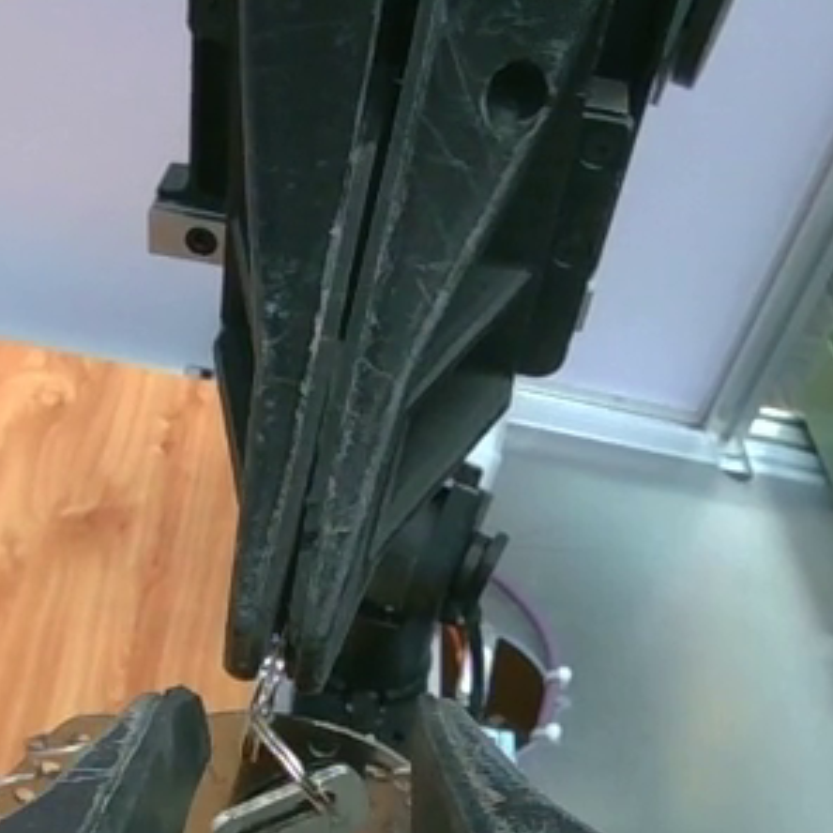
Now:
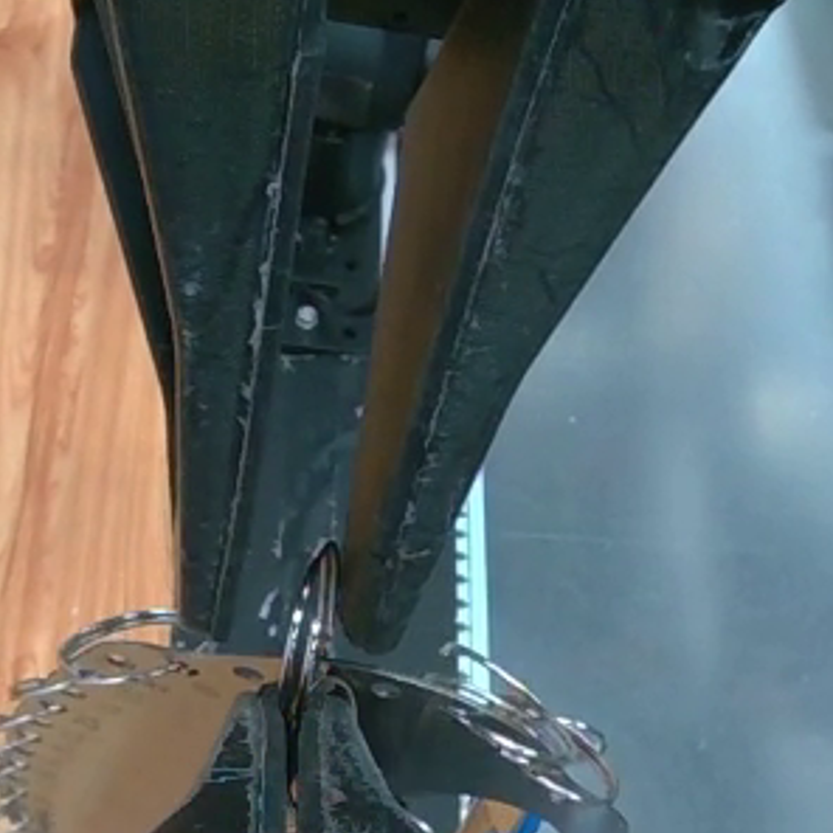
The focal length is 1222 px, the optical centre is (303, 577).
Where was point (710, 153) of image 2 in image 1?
[728, 651]
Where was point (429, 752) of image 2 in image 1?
moved
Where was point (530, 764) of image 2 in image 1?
moved
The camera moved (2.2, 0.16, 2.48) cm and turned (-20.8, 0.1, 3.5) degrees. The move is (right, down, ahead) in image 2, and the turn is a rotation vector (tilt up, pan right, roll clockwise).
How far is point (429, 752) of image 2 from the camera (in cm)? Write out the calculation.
Match in image 1: it moved, so can't triangulate
Depth by eye ≈ 15.2 cm
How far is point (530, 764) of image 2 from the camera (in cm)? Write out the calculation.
Match in image 1: it moved, so can't triangulate
Depth by eye ≈ 15.5 cm
